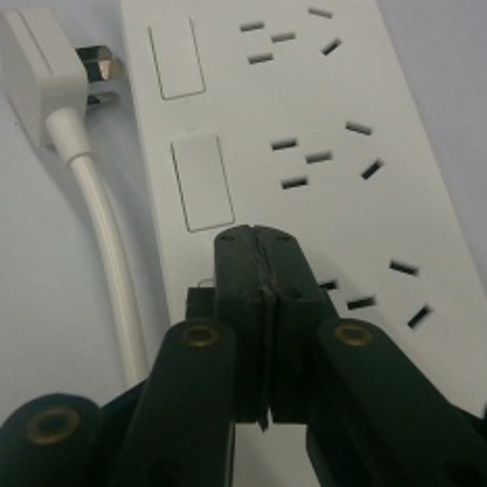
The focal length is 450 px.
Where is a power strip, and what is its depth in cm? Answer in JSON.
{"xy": [288, 146], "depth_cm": 13.5}
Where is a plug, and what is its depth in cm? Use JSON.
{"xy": [50, 69], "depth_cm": 13.4}
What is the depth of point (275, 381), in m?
0.078
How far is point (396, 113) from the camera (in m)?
0.136
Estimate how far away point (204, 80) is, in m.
0.142
